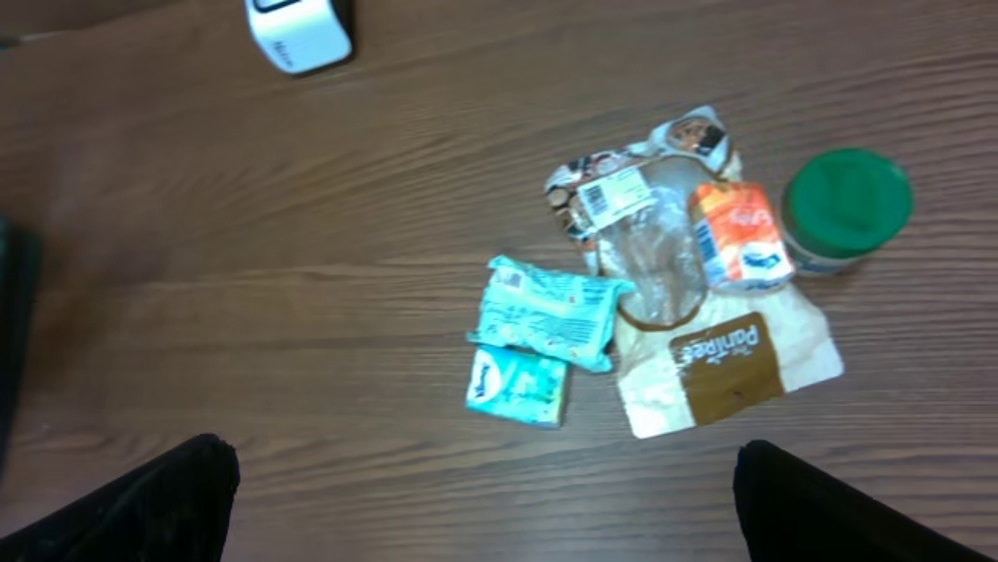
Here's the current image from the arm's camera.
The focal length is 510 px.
Which would survive longer if the image were gradually cropped from the left: the smaller teal packet seen at column 520, row 384 or the brown-and-cream paper pouch seen at column 729, row 362? Answer: the brown-and-cream paper pouch
Which way, left or right, would the brown-and-cream paper pouch seen at column 729, row 362 travel in the picture if someone kicked it straight at the smaller teal packet seen at column 520, row 384? Answer: left
Does dragging the green-lidded jar rightward take it away from the middle of the image? Answer: yes
